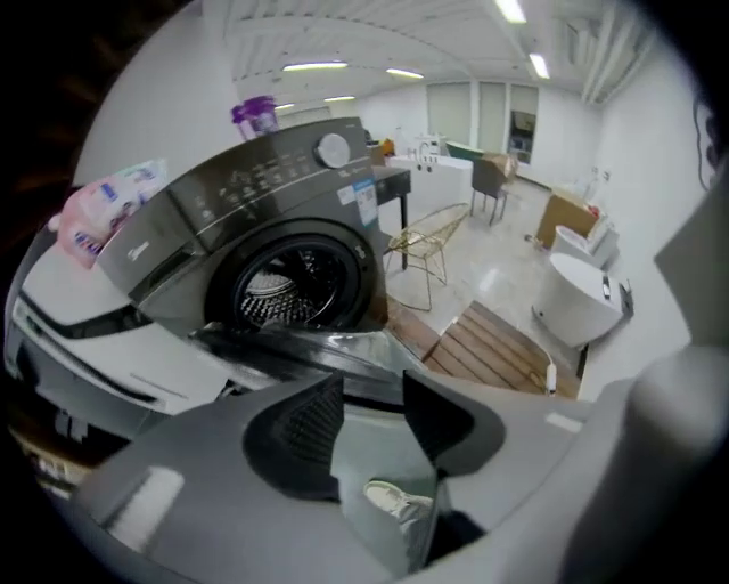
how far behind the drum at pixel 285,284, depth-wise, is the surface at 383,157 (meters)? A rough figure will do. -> 2.55m.
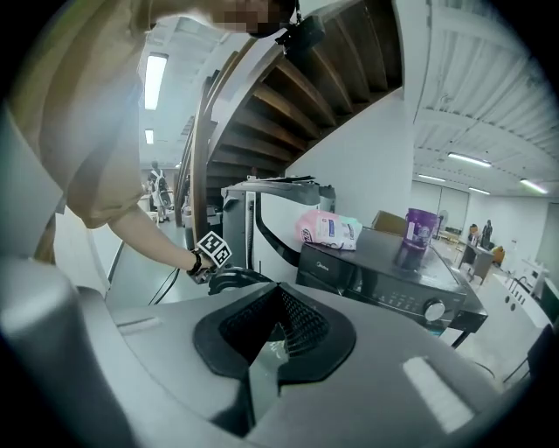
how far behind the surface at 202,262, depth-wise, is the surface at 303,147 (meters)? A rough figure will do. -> 1.39m.
